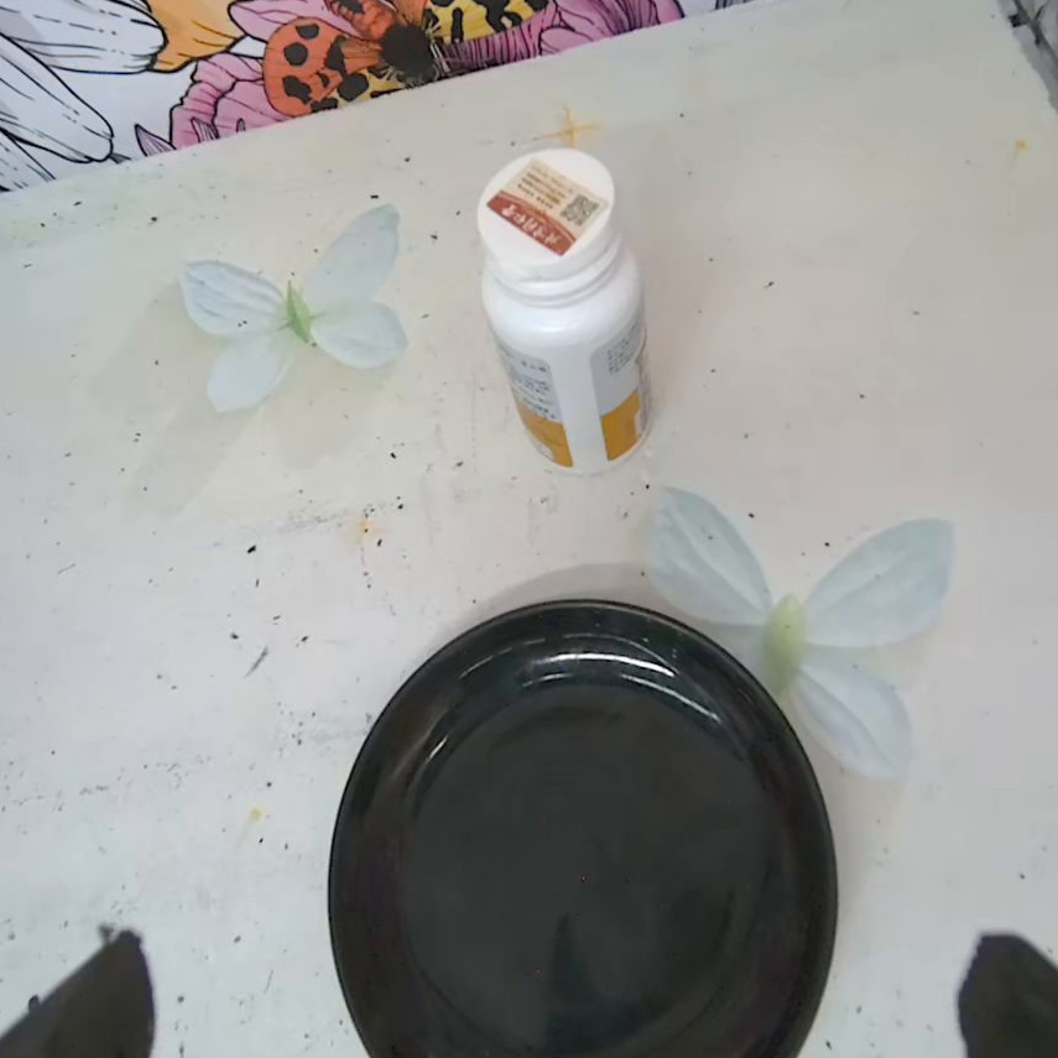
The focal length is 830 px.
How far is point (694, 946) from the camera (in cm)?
24.7
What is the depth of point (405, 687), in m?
0.275
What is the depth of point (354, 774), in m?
0.266
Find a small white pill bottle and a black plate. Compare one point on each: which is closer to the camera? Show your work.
Small white pill bottle: at (562, 272), depth ≈ 22.6 cm
Black plate: at (587, 865), depth ≈ 26.0 cm
Compare the depths: 22.6 < 26.0
Closer: small white pill bottle
